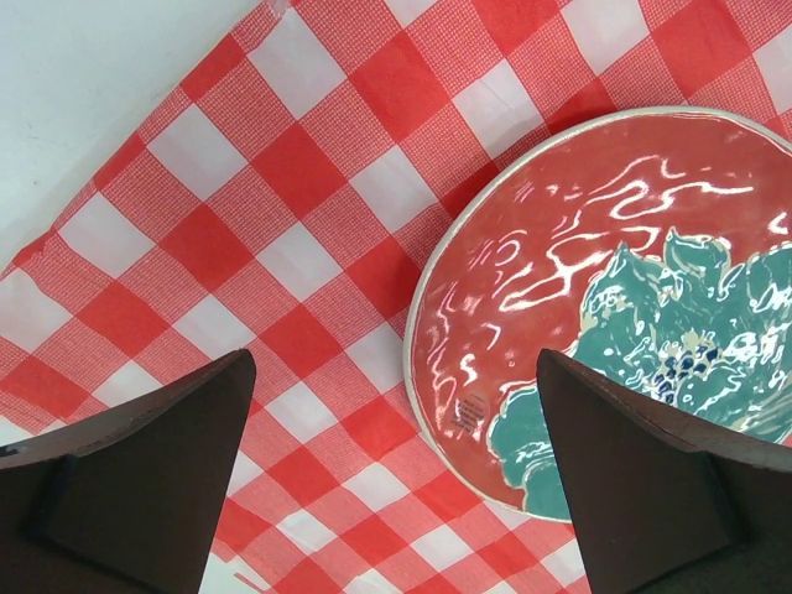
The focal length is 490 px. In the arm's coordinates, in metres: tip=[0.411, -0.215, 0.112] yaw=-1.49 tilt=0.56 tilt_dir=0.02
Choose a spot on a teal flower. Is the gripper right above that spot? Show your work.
Teal flower: at (688, 327)
Going straight down, the gripper lands at: (389, 280)
Error right in the image ≈ 0.152 m
Error up in the image ≈ -0.026 m
Image right, in the arm's axes = (cos(yaw), sin(yaw)) = (cos(-1.49), sin(-1.49)) = (0.081, -0.997)
Image up, in the arm's axes = (-sin(yaw), cos(yaw)) = (0.997, 0.081)
Move = error right · image right + error up · image up = 0.152 · (0.081, -0.997) + (-0.026) · (0.997, 0.081) = (-0.014, -0.154) m
Goal = tip + move = (0.411, -0.215) + (-0.014, -0.154) = (0.397, -0.369) m
Length of the move = √((-0.014)² + (-0.154)²) = 0.155 m
Lined up (within 0.02 m)? 0.155 ≥ 0.02, so no
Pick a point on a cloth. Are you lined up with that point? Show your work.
Cloth: at (267, 217)
Going straight down, the gripper lands at: (389, 280)
Error right in the image ≈ -0.056 m
Error up in the image ≈ 0.032 m
Image right, in the arm's axes = (cos(yaw), sin(yaw)) = (cos(-1.49), sin(-1.49)) = (0.081, -0.997)
Image up, in the arm's axes = (-sin(yaw), cos(yaw)) = (0.997, 0.081)
Move = error right · image right + error up · image up = -0.056 · (0.081, -0.997) + 0.032 · (0.997, 0.081) = (0.027, 0.058) m
Goal = tip + move = (0.411, -0.215) + (0.027, 0.058) = (0.438, -0.157) m
Length of the move = √(0.027² + 0.058²) = 0.064 m
Lined up (within 0.02 m)? 0.064 ≥ 0.02, so no
